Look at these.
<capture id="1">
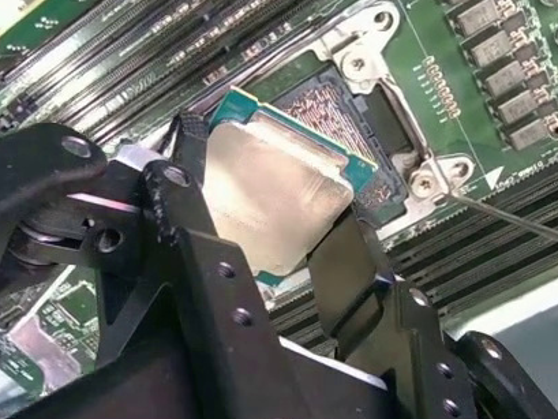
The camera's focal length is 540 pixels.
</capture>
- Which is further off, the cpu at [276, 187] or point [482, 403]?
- The cpu at [276, 187].
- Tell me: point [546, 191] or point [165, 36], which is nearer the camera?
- Point [165, 36].
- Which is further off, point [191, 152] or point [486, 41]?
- Point [486, 41].
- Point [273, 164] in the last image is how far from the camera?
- 0.138 meters.
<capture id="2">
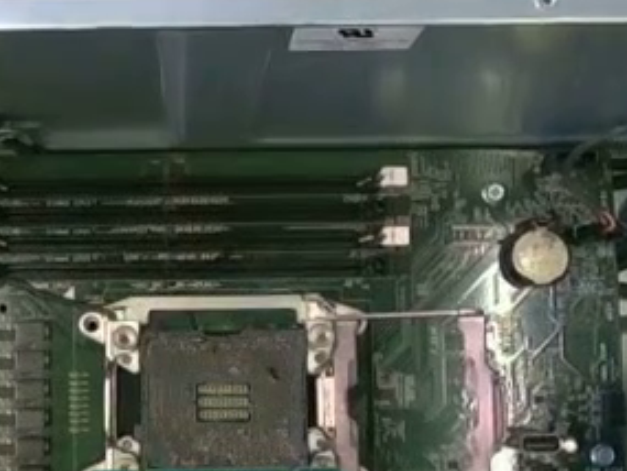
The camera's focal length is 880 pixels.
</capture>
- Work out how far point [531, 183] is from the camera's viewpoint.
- 0.336 meters.
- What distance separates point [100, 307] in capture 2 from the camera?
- 0.305 meters.
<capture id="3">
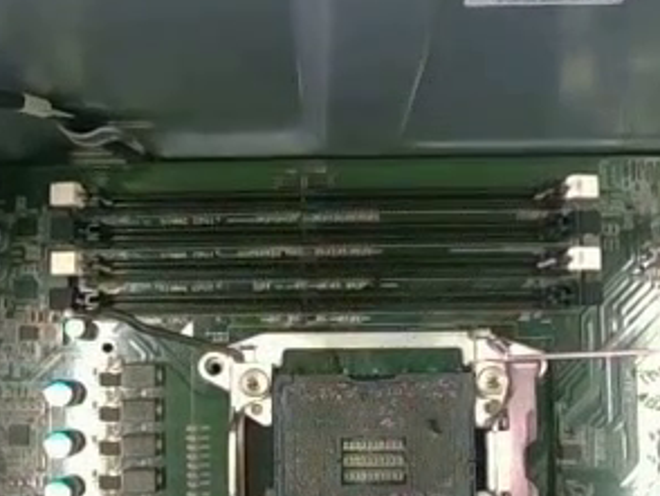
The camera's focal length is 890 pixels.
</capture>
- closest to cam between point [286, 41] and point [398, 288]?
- Point [286, 41].
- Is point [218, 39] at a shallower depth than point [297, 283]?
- Yes.
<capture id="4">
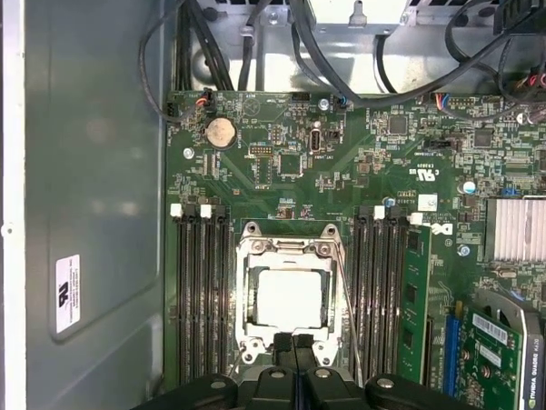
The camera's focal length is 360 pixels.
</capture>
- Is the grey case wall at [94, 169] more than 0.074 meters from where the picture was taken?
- Yes.
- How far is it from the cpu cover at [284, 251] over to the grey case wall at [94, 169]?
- 0.132 meters.
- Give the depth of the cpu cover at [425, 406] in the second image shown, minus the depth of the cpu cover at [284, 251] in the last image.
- 0.070 meters.
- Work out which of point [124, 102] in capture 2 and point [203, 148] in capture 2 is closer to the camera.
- Point [124, 102] in capture 2.
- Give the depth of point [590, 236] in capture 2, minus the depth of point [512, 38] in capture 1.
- 0.173 meters.
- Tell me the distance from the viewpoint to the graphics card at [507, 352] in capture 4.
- 0.188 meters.
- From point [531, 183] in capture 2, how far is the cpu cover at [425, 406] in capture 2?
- 0.090 meters.
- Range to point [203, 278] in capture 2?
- 0.312 meters.
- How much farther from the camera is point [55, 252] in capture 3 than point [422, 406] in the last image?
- 0.157 meters.
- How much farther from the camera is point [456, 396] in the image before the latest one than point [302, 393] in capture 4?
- 0.146 meters.
